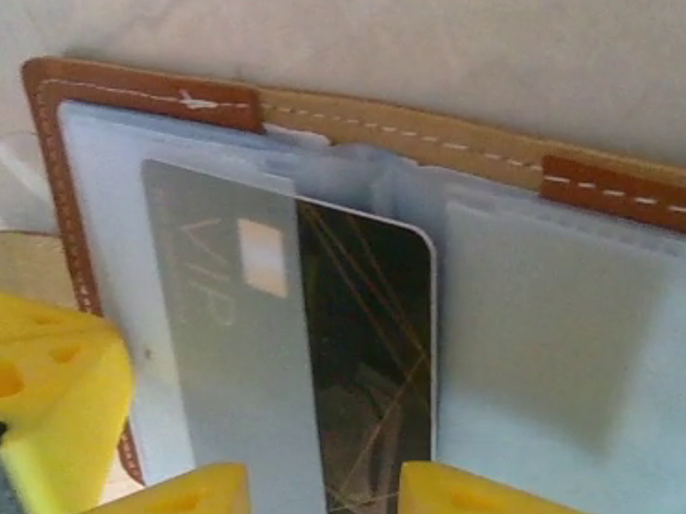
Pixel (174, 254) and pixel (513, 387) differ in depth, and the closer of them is pixel (513, 387).
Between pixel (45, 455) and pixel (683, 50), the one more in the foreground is pixel (683, 50).
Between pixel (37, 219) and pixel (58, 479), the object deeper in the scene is pixel (37, 219).
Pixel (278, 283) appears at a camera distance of 0.107 m.
